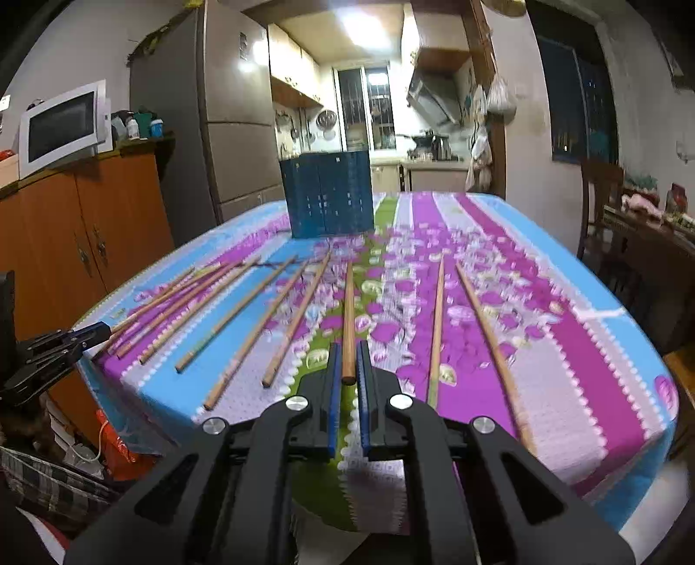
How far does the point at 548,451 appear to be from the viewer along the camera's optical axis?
3.73 inches

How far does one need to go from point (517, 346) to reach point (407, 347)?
89 mm

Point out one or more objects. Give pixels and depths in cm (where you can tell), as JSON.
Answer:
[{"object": "tall fridge", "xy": [226, 122], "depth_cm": 89.6}, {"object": "microwave", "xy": [61, 126]}, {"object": "wooden chair", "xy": [602, 204]}, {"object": "blue slotted utensil holder", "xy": [328, 196], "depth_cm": 40.7}]

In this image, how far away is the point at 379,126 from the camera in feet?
10.436

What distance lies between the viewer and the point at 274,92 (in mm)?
2036

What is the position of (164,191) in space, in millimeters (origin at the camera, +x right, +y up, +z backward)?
(-879, 456, -984)

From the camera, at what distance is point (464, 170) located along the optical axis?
157.4 centimetres

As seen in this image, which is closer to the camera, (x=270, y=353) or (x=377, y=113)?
(x=270, y=353)

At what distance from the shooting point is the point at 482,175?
1385mm

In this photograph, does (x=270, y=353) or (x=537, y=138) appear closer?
(x=270, y=353)

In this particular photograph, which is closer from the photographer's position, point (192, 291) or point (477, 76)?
point (192, 291)

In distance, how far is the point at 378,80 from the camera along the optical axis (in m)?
2.848

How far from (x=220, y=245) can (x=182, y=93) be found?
2.995ft

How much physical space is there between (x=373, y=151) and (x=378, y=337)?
3658mm

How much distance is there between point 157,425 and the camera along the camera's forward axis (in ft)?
0.563

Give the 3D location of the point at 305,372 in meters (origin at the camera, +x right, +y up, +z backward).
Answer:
(-0.031, -0.060, -0.181)

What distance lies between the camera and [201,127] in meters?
0.811

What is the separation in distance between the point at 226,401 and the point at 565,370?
24.3 cm
